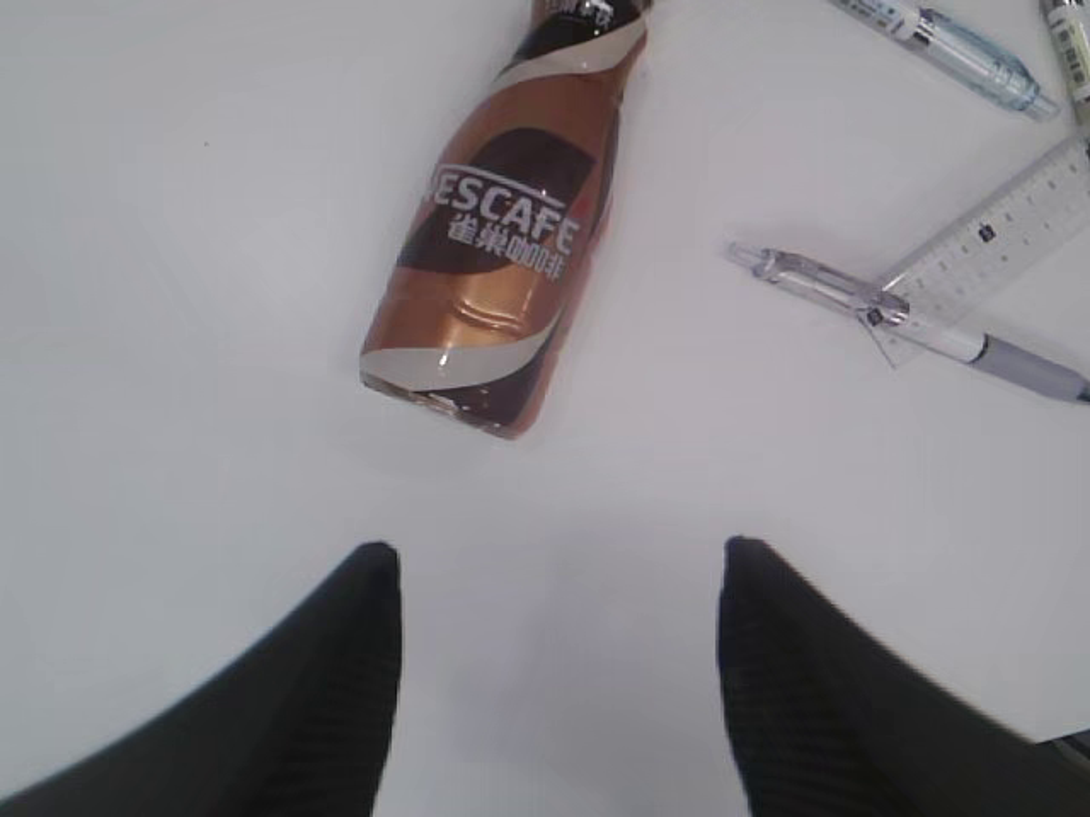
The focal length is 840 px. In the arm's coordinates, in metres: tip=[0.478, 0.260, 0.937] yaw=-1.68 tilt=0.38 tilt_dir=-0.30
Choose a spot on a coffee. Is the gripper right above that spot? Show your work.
Coffee: pixel (503, 256)
Spot straight below the gripper: (517, 473)
Gap right in the image ~ -0.007 m
Gap up in the image ~ 0.068 m
Image right, in the arm's axes = (cos(yaw), sin(yaw)) = (cos(-1.68), sin(-1.68)) = (-0.109, -0.994)
Image up, in the arm's axes = (-sin(yaw), cos(yaw)) = (0.994, -0.109)
Move = gap right * image right + gap up * image up = -0.007 * (-0.109, -0.994) + 0.068 * (0.994, -0.109) = (0.068, 0.000) m
Target = tip + move = (0.478, 0.260) + (0.068, 0.000) = (0.546, 0.260) m
Distance to move = sqrt(0.068**2 + 0.000**2) = 0.068 m
Lined up (within 0.02 m)? 0.068 >= 0.02, so no
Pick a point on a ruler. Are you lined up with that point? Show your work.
Ruler: pixel (1005, 213)
Spot straight below the gripper: (517, 473)
Gap right in the image ~ 0.170 m
Gap up in the image ~ 0.093 m
Image right, in the arm's axes = (cos(yaw), sin(yaw)) = (cos(-1.68), sin(-1.68)) = (-0.109, -0.994)
Image up, in the arm's axes = (-sin(yaw), cos(yaw)) = (0.994, -0.109)
Move = gap right * image right + gap up * image up = 0.170 * (-0.109, -0.994) + 0.093 * (0.994, -0.109) = (0.074, -0.179) m
Target = tip + move = (0.478, 0.260) + (0.074, -0.179) = (0.552, 0.081) m
Distance to move = sqrt(0.074**2 + (-0.179)**2) = 0.194 m
Lined up (within 0.02 m)? 0.194 >= 0.02, so no
